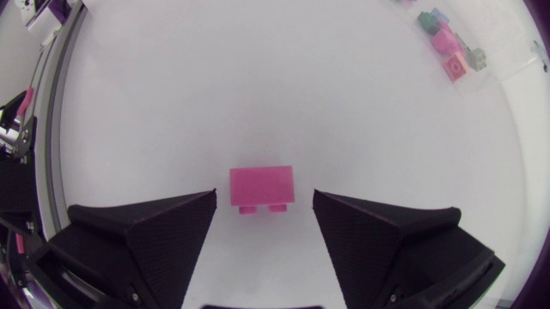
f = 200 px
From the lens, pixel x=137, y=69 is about 144 millimetres away.
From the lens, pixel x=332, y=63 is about 152 millimetres away.
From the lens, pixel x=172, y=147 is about 128 millimetres away.
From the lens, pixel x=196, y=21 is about 160 millimetres away.
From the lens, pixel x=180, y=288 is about 61 millimetres away.
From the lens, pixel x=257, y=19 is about 162 millimetres away.
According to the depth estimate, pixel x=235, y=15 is 163 millimetres from the camera.
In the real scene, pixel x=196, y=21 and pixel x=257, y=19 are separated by 62 millimetres, point to point.
